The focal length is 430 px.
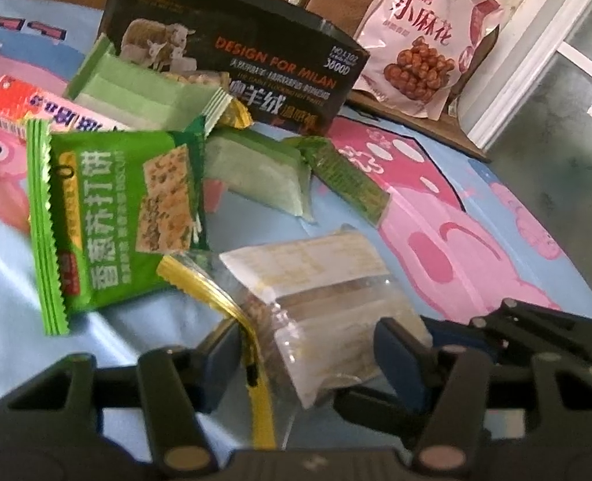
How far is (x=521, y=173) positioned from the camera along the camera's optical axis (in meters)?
0.66

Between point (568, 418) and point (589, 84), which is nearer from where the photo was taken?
point (568, 418)

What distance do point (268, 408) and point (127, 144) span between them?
10.1 cm

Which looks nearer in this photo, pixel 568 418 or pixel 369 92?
pixel 568 418

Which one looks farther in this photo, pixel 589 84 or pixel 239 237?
pixel 589 84

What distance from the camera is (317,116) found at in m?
0.34

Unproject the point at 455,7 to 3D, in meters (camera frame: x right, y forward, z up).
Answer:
(0.207, 0.477, 0.305)

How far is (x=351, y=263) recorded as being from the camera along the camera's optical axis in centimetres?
17.1

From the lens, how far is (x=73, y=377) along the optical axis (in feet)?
0.26

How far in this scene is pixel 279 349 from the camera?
0.14 meters

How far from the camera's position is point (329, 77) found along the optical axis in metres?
0.31

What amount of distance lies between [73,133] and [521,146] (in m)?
0.72

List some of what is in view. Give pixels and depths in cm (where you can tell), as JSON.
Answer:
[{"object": "green biscuit pack", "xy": [112, 219], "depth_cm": 13.6}, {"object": "clear snack pack", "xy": [324, 294]}]

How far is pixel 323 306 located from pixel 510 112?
0.68m

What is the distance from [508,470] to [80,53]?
0.35 meters

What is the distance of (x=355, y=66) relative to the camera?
0.31m

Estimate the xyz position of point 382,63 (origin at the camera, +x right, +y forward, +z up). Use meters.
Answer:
(0.108, 0.508, 0.225)

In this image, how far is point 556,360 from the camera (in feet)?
0.26
